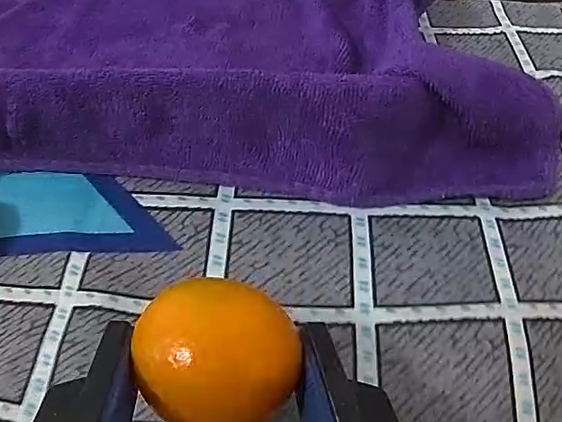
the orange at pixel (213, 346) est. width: 3cm.
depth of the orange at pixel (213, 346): 10cm.
